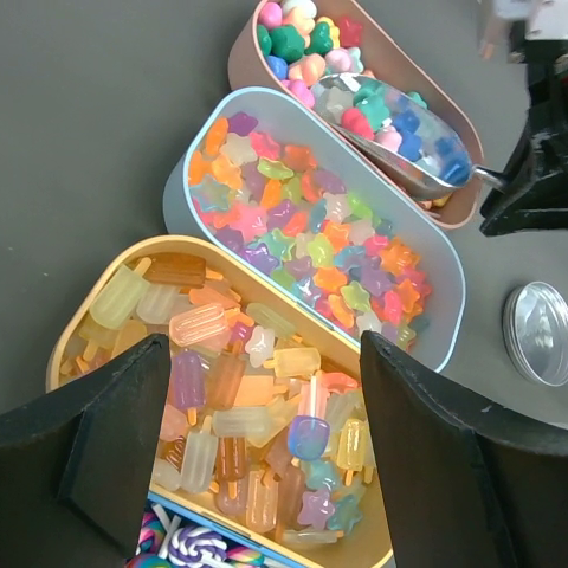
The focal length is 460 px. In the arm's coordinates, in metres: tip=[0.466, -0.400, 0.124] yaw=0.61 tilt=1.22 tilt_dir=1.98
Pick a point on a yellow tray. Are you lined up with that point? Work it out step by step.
Yellow tray: at (366, 549)
Where the gripper would land, going straight down: (186, 369)
Gap right in the image ≈ 0.095 m
Gap up in the image ≈ -0.084 m
Image right, in the arm's axes = (cos(yaw), sin(yaw)) = (cos(0.61), sin(0.61)) = (0.820, 0.573)
Image up, in the arm's axes = (-sin(yaw), cos(yaw)) = (-0.573, 0.820)
Move = gap right × image right + gap up × image up = 0.095 × (0.820, 0.573) + (-0.084) × (-0.573, 0.820) = (0.126, -0.014) m
Target = tip + move = (0.466, -0.400) + (0.126, -0.014) = (0.592, -0.414) m
Length of the move = √(0.126² + (-0.014)²) = 0.127 m
Lined up (within 0.02 m)? 0.127 ≥ 0.02, so no
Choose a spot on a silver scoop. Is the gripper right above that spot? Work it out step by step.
Silver scoop: at (334, 91)
Where the gripper would land, going straight down: (186, 369)
Gap right in the image ≈ 0.084 m
Gap up in the image ≈ 0.177 m
Image right, in the arm's axes = (cos(yaw), sin(yaw)) = (cos(0.61), sin(0.61)) = (0.820, 0.573)
Image up, in the arm's axes = (-sin(yaw), cos(yaw)) = (-0.573, 0.820)
Move = gap right × image right + gap up × image up = 0.084 × (0.820, 0.573) + 0.177 × (-0.573, 0.820) = (-0.033, 0.193) m
Target = tip + move = (0.466, -0.400) + (-0.033, 0.193) = (0.433, -0.207) m
Length of the move = √((-0.033)² + 0.193²) = 0.196 m
Lined up (within 0.02 m)? 0.196 ≥ 0.02, so no
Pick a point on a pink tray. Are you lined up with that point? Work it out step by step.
Pink tray: at (392, 65)
Where the gripper would land, going straight down: (186, 369)
Gap right in the image ≈ 0.131 m
Gap up in the image ≈ 0.214 m
Image right, in the arm's axes = (cos(yaw), sin(yaw)) = (cos(0.61), sin(0.61)) = (0.820, 0.573)
Image up, in the arm's axes = (-sin(yaw), cos(yaw)) = (-0.573, 0.820)
Move = gap right × image right + gap up × image up = 0.131 × (0.820, 0.573) + 0.214 × (-0.573, 0.820) = (-0.015, 0.251) m
Target = tip + move = (0.466, -0.400) + (-0.015, 0.251) = (0.451, -0.149) m
Length of the move = √((-0.015)² + 0.251²) = 0.251 m
Lined up (within 0.02 m)? 0.251 ≥ 0.02, so no
